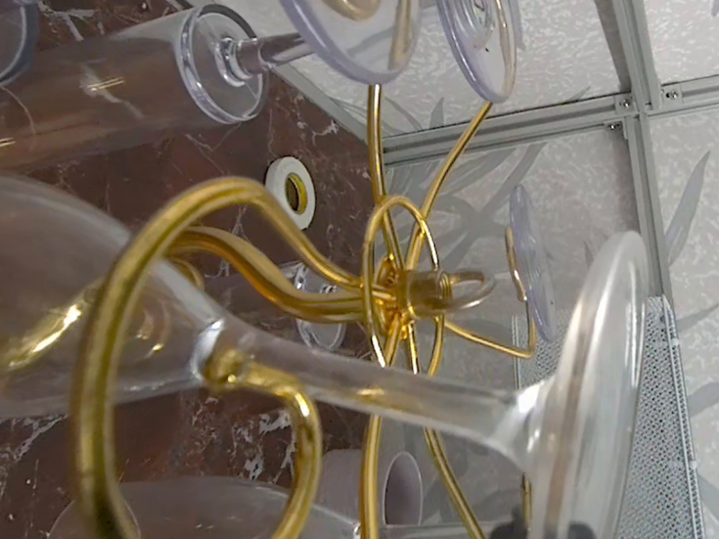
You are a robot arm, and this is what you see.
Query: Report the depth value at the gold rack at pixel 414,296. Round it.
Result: Looks like 8 inches.
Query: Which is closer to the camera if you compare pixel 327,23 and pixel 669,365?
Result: I'd say pixel 327,23.
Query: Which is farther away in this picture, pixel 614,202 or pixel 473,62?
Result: Looks like pixel 614,202.
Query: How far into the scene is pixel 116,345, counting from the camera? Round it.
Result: Depth: 3 inches.
